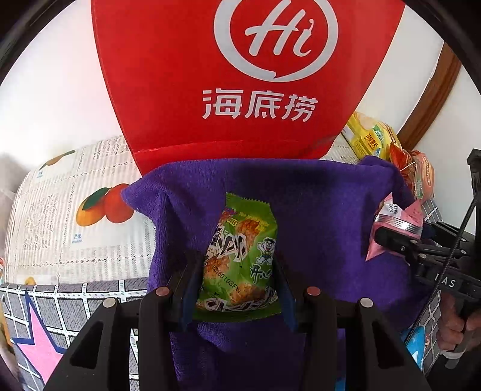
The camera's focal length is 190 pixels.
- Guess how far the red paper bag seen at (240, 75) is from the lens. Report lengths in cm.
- 10.0 centimetres
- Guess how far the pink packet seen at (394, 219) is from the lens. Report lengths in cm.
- 13.9 centimetres
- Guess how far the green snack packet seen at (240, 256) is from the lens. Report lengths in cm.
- 9.7 centimetres
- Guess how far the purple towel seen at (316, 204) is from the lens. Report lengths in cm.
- 18.9 centimetres
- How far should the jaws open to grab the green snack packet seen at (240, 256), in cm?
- 4.0 centimetres
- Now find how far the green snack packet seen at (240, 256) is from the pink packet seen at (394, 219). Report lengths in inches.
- 6.6 inches
